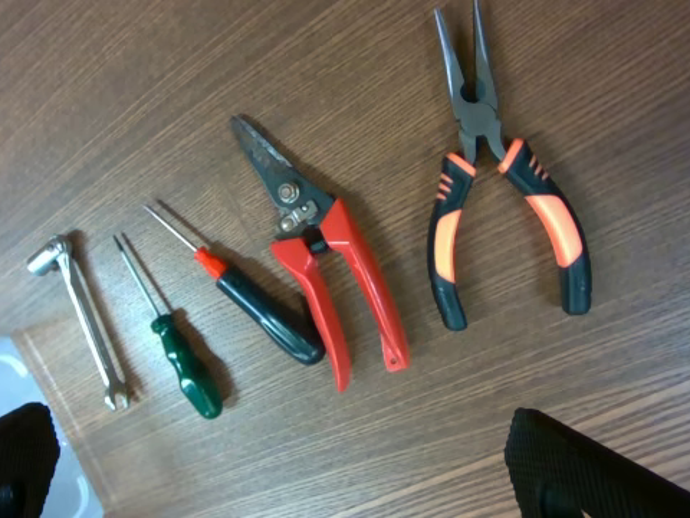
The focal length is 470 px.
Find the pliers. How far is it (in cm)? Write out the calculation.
Position in the image: (316, 223)
Endpoints: (278, 261), (355, 225)
Size in pixels = √((355 - 278)² + (261 - 225)²) = 85 px
Physical size ≈ 4.9 cm
Distance from the camera = focal length × physical size / size in pixels = 470 × 4.9 / 85 = 27.1 cm
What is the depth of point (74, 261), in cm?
33.4
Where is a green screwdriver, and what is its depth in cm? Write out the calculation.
Position in the image: (197, 386)
Endpoints: (119, 239), (214, 416)
Size in pixels = √((214 - 119)² + (416 - 239)²) = 201 px
Physical size ≈ 13.5 cm
Distance from the camera = focal length × physical size / size in pixels = 470 × 13.5 / 201 = 31.6 cm
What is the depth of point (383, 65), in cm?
25.4
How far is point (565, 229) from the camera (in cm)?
21.9
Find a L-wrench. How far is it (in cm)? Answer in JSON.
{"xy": [51, 259], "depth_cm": 32.8}
